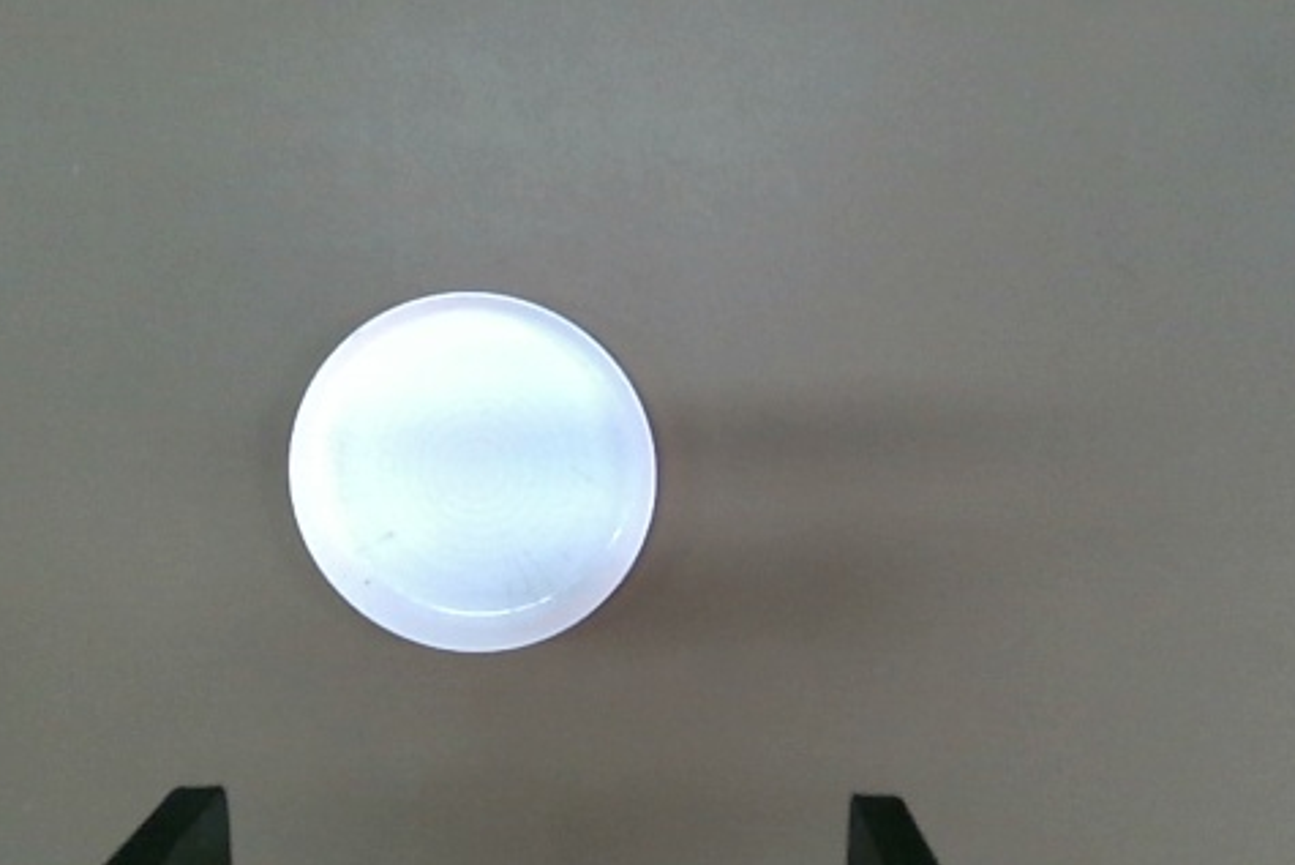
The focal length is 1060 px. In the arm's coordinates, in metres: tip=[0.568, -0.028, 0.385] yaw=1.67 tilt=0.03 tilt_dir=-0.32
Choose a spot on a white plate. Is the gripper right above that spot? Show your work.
White plate: at (475, 473)
Spot straight below the gripper: (598, 445)
Offset right in the image ≈ -0.063 m
Offset up in the image ≈ -0.015 m
Image right, in the arm's axes = (cos(yaw), sin(yaw)) = (cos(1.67), sin(1.67)) = (-0.099, 0.995)
Image up, in the arm's axes = (-sin(yaw), cos(yaw)) = (-0.995, -0.099)
Move = offset right × image right + offset up × image up = -0.063 × (-0.099, 0.995) + (-0.015) × (-0.995, -0.099) = (0.021, -0.061) m
New position = tip + move = (0.568, -0.028) + (0.021, -0.061) = (0.589, -0.089) m
Distance to move = √(0.021² + (-0.061)²) = 0.065 m
Lined up (within 0.02 m)? 0.065 ≥ 0.02, so no
